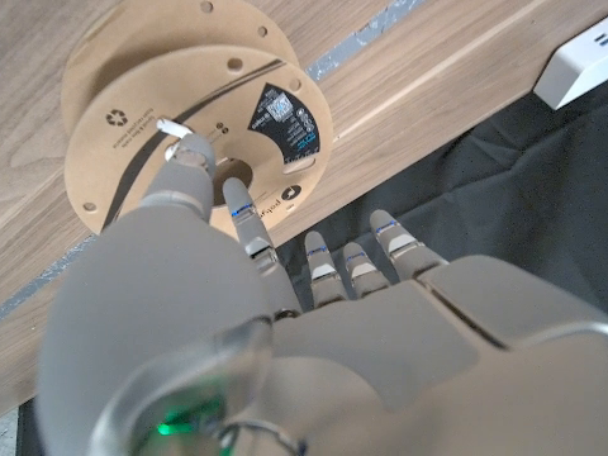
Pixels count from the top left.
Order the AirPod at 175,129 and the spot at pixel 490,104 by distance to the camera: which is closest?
the AirPod at 175,129
